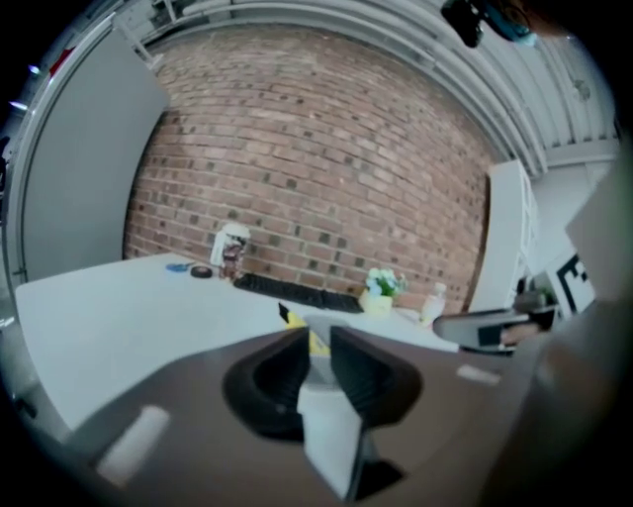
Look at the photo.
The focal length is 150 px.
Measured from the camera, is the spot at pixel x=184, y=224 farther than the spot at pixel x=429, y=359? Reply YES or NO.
YES
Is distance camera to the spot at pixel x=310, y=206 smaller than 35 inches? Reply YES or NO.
YES
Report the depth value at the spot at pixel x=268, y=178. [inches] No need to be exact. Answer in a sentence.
As far as I can tell, the spot at pixel x=268, y=178 is 21 inches from the camera.
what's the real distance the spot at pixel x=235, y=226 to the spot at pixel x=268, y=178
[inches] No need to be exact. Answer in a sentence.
From the spot at pixel x=235, y=226 to the spot at pixel x=268, y=178 it is 9 inches.
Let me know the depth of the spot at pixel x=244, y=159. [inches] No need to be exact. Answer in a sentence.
The spot at pixel x=244, y=159 is at a depth of 20 inches.
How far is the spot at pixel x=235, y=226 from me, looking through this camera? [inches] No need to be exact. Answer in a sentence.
The distance between the camera and the spot at pixel x=235, y=226 comes out to 17 inches.
